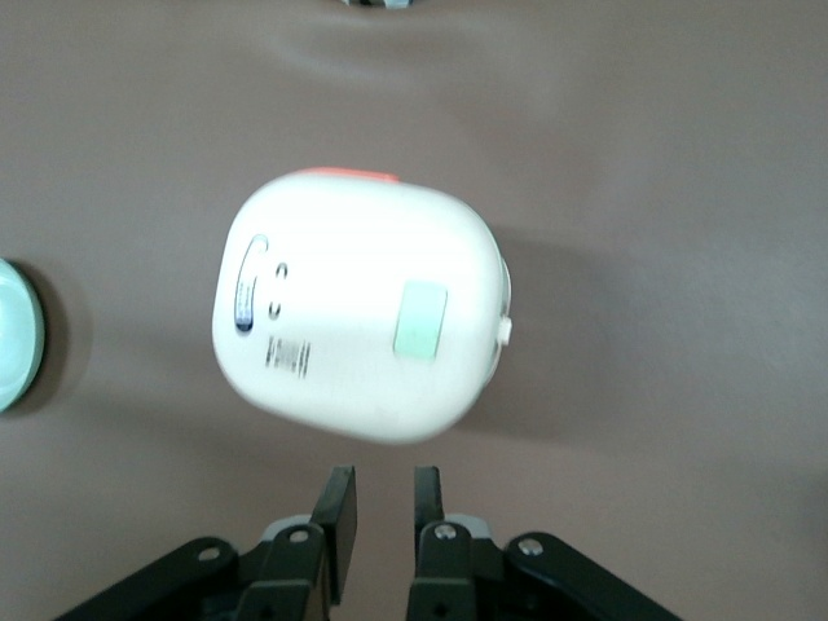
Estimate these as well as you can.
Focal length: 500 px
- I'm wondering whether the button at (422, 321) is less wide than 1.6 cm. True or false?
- false
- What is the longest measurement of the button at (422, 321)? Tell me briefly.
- I make the button at (422, 321) about 4.6 cm.
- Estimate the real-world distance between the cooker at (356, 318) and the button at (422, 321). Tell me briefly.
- Around 4.0 cm, point to point.
